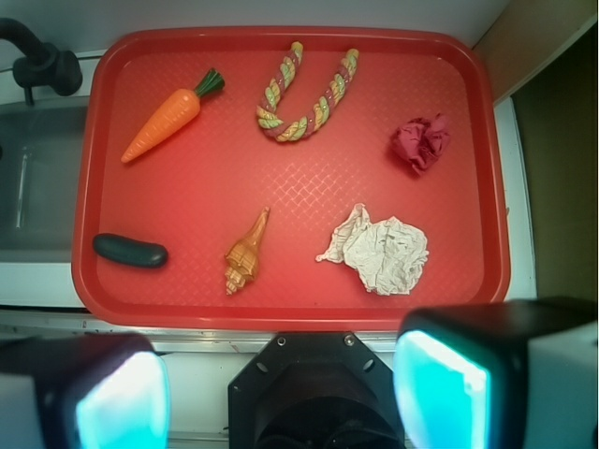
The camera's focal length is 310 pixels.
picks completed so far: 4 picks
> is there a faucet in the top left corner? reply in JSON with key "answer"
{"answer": "yes"}
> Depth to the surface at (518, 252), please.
Approx. 299 mm
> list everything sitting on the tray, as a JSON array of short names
["carrot", "braided rope", "crumpled red paper", "crumpled white paper", "spiral shell", "dark green oblong object"]
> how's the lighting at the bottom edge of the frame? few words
overexposed cyan glow on both sides
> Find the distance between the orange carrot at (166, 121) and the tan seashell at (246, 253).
Approx. 146 mm
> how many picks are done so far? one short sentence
4 picks are done so far.
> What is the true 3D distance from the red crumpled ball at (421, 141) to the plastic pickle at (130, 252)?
Approx. 283 mm
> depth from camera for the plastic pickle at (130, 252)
Approx. 269 mm
